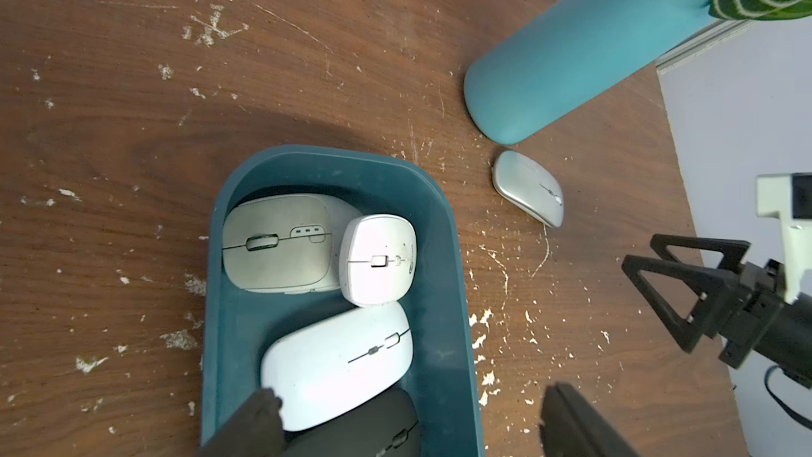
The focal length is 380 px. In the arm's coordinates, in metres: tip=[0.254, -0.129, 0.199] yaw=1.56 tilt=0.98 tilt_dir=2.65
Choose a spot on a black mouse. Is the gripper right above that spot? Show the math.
Black mouse: at (347, 455)
Where the gripper would land: (242, 368)
Offset right in the image ≈ 0.064 m
Offset up in the image ≈ -0.047 m
Image right, in the arm's axes = (cos(yaw), sin(yaw)) = (cos(1.56), sin(1.56)) = (0.011, 1.000)
Image up, in the arm's axes = (-sin(yaw), cos(yaw)) = (-1.000, 0.011)
Move = offset right * image right + offset up * image up = 0.064 * (0.011, 1.000) + (-0.047) * (-1.000, 0.011) = (0.048, 0.063) m
Target = tip + move = (0.254, -0.129) + (0.048, 0.063) = (0.302, -0.066) m
Distance to move = sqrt(0.048^2 + 0.063^2) = 0.079 m
Lined up (within 0.02 m)? 0.079 >= 0.02, so no
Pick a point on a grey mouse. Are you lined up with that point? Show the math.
Grey mouse: at (280, 242)
Where the gripper would land: (242, 368)
Offset right in the image ≈ 0.006 m
Offset up in the image ≈ 0.069 m
Image right, in the arm's axes = (cos(yaw), sin(yaw)) = (cos(1.56), sin(1.56)) = (0.011, 1.000)
Image up, in the arm's axes = (-sin(yaw), cos(yaw)) = (-1.000, 0.011)
Move = offset right * image right + offset up * image up = 0.006 * (0.011, 1.000) + 0.069 * (-1.000, 0.011) = (-0.069, 0.007) m
Target = tip + move = (0.254, -0.129) + (-0.069, 0.007) = (0.185, -0.122) m
Distance to move = sqrt((-0.069)^2 + 0.007^2) = 0.069 m
Lined up (within 0.02 m)? 0.069 >= 0.02, so no
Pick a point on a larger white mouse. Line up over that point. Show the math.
Larger white mouse: at (337, 363)
Where the gripper would land: (242, 368)
Offset right in the image ≈ 0.052 m
Offset up in the image ≈ 0.003 m
Image right, in the arm's axes = (cos(yaw), sin(yaw)) = (cos(1.56), sin(1.56)) = (0.011, 1.000)
Image up, in the arm's axes = (-sin(yaw), cos(yaw)) = (-1.000, 0.011)
Move = offset right * image right + offset up * image up = 0.052 * (0.011, 1.000) + 0.003 * (-1.000, 0.011) = (-0.002, 0.052) m
Target = tip + move = (0.254, -0.129) + (-0.002, 0.052) = (0.252, -0.077) m
Distance to move = sqrt((-0.002)^2 + 0.052^2) = 0.052 m
Lined up already (within 0.02 m)? 0.052 >= 0.02, so no
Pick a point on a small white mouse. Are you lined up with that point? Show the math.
Small white mouse: at (379, 259)
Where the gripper would land: (242, 368)
Offset right in the image ≈ 0.062 m
Offset up in the image ≈ 0.061 m
Image right, in the arm's axes = (cos(yaw), sin(yaw)) = (cos(1.56), sin(1.56)) = (0.011, 1.000)
Image up, in the arm's axes = (-sin(yaw), cos(yaw)) = (-1.000, 0.011)
Move = offset right * image right + offset up * image up = 0.062 * (0.011, 1.000) + 0.061 * (-1.000, 0.011) = (-0.060, 0.063) m
Target = tip + move = (0.254, -0.129) + (-0.060, 0.063) = (0.194, -0.066) m
Distance to move = sqrt((-0.060)^2 + 0.063^2) = 0.087 m
Lined up (within 0.02 m)? 0.087 >= 0.02, so no
